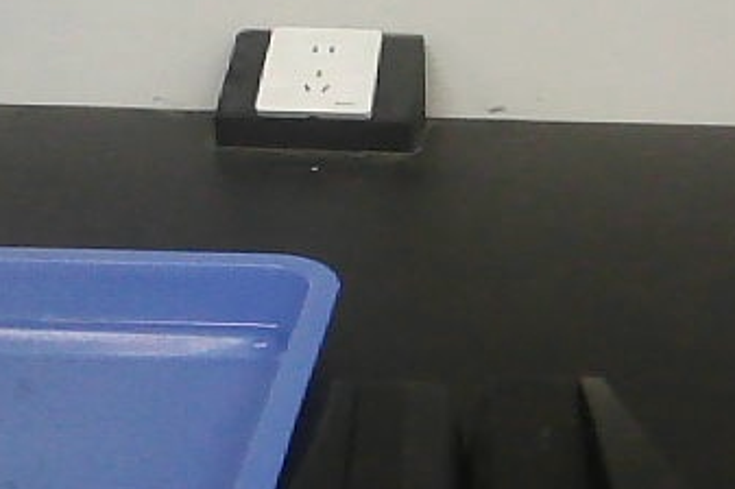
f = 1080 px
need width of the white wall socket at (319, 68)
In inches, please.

Close to 3.3 in.

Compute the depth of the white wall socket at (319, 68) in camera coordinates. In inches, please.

31.7 in, roughly.

